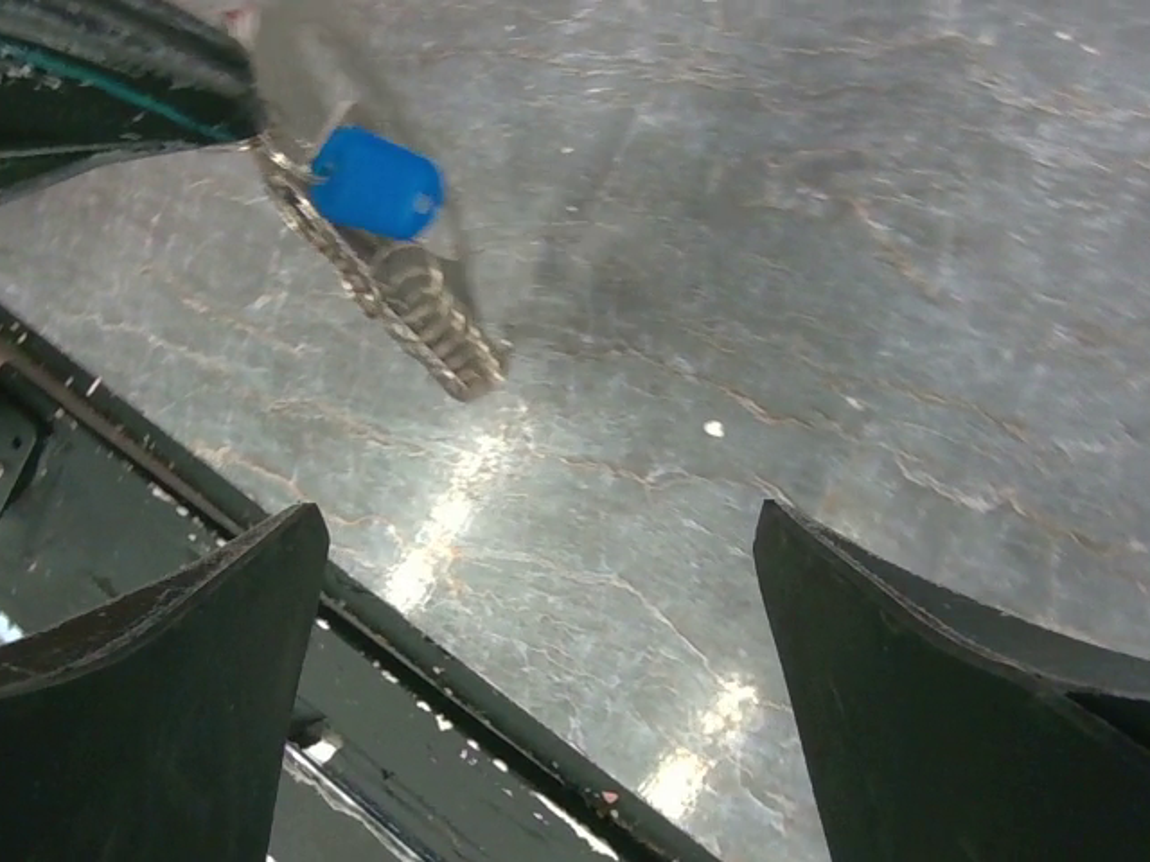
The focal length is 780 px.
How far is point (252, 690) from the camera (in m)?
0.112
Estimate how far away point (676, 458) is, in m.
0.325
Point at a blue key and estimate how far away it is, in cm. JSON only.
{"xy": [380, 187], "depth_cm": 15.8}
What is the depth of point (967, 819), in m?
0.076
